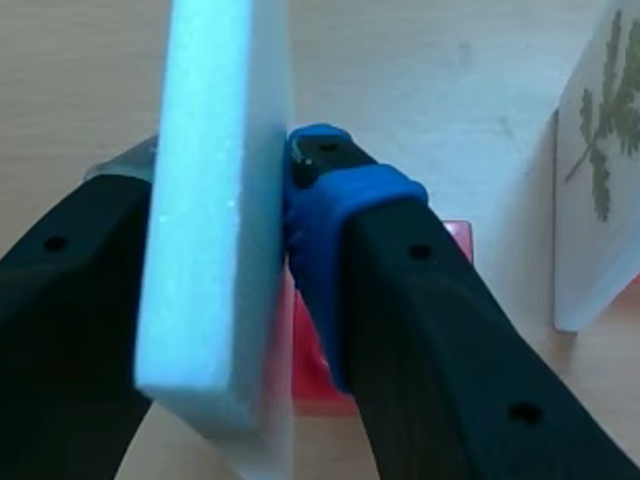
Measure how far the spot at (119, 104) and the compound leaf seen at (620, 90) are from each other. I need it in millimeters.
The distance is about 125 mm.
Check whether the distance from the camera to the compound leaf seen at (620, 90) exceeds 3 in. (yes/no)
Yes.
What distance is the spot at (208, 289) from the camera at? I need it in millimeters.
The spot at (208, 289) sits about 69 mm away.
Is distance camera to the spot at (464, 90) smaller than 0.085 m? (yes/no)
No.
